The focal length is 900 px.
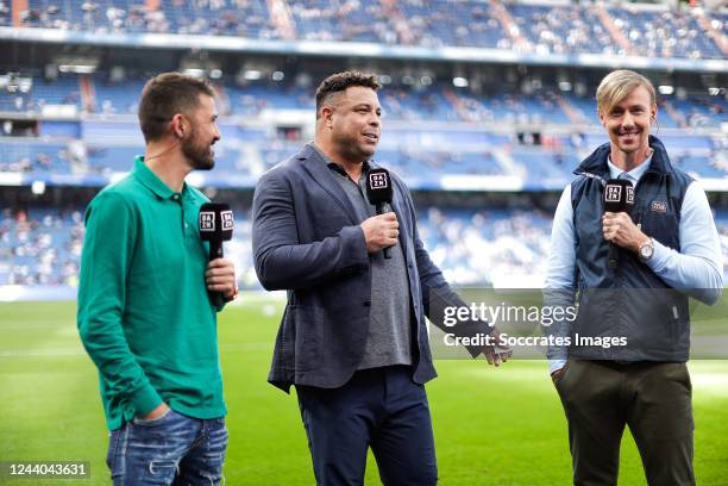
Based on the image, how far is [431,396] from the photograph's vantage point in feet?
25.5

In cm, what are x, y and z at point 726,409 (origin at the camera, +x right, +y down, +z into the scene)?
(266, 122, 663)

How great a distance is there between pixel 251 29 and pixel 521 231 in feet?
31.7

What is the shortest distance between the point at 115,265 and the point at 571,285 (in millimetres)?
1412

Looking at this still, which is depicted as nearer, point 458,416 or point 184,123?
point 184,123

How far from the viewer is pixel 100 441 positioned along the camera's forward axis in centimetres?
589

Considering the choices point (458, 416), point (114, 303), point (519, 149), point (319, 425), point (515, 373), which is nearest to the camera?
point (114, 303)

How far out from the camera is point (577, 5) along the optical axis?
27.2 metres

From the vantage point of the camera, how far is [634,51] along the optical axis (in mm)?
25016

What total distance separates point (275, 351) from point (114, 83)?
2350 cm

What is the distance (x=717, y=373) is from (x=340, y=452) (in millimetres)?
6783

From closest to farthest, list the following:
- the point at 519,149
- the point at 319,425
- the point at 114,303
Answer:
the point at 114,303, the point at 319,425, the point at 519,149

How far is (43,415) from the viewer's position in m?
6.76

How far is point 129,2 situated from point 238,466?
73.6 feet

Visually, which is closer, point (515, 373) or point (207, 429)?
point (207, 429)

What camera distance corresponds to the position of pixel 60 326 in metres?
13.2

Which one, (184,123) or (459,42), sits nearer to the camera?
(184,123)

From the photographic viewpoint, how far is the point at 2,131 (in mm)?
23234

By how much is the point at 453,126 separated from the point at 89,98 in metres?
10.0

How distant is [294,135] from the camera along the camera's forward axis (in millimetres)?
25422

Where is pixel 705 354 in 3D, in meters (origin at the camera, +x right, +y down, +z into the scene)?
(1.20, 0.39, 3.15)

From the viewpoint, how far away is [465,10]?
27.8 m

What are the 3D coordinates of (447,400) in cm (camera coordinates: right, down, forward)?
(70, 131, 748)
